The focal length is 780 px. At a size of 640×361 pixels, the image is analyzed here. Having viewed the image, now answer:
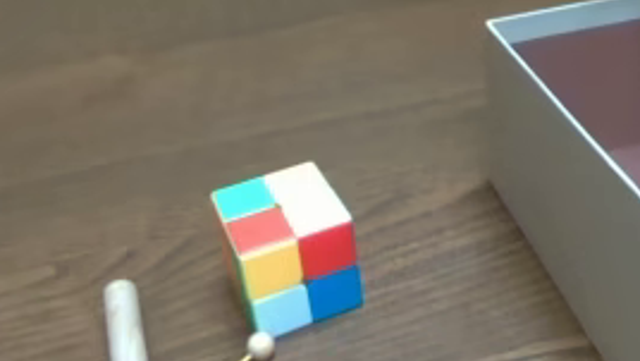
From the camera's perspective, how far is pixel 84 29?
0.589m

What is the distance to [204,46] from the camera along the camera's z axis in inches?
23.52

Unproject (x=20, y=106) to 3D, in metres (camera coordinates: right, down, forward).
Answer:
(-0.210, -0.053, 0.554)

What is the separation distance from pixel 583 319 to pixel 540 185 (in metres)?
0.059

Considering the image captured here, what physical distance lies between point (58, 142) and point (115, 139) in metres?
0.039

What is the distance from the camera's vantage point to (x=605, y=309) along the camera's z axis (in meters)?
0.293

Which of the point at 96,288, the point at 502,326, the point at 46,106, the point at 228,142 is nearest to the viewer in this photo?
the point at 502,326

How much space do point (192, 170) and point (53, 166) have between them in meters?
0.091

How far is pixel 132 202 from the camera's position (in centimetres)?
44.0

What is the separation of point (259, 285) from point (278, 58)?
0.911ft

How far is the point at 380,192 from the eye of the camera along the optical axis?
419 millimetres

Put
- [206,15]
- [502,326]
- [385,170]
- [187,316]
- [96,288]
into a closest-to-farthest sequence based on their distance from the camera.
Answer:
[502,326] → [187,316] → [96,288] → [385,170] → [206,15]

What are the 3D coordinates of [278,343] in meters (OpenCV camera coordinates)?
(-0.017, 0.069, 0.339)

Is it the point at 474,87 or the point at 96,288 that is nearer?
the point at 96,288

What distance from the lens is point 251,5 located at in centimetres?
59.9

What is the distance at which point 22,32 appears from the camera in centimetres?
58.3

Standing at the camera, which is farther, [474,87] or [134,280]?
[474,87]

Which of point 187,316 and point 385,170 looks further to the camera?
point 385,170

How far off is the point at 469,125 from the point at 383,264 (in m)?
0.130

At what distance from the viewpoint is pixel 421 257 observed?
372 millimetres

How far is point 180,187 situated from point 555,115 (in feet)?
0.742

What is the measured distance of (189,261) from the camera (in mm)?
392

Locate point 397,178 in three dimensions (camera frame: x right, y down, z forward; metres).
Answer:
(0.043, -0.002, 0.428)
